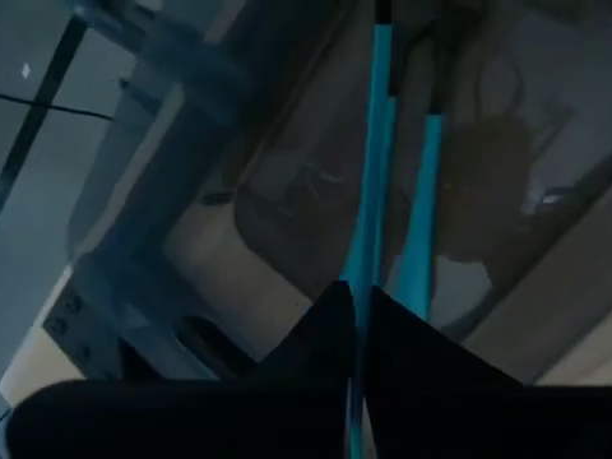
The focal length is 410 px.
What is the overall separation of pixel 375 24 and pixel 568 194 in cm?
9.7

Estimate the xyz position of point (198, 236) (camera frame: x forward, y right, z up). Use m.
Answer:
(0.206, -0.053, -0.004)

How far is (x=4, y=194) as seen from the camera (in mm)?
1505

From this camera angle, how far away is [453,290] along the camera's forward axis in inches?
6.61

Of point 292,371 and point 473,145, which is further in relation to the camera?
point 473,145

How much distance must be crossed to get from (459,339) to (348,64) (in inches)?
4.83

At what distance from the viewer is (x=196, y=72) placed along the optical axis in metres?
0.167

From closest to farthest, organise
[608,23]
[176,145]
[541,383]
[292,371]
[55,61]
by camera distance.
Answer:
[292,371] < [608,23] < [541,383] < [176,145] < [55,61]

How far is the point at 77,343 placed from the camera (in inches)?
8.68

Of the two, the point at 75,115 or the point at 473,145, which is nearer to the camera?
the point at 473,145

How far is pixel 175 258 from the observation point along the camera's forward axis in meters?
0.211

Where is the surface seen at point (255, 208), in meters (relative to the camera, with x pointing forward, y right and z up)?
(0.194, -0.023, 0.010)

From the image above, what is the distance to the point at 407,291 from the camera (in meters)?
0.171

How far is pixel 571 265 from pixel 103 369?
0.728ft

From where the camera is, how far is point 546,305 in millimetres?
156

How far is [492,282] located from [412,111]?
0.075 meters

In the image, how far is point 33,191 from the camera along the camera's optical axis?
1.446 m

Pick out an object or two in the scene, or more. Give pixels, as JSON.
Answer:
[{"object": "blue-handled utensil", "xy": [376, 153]}]
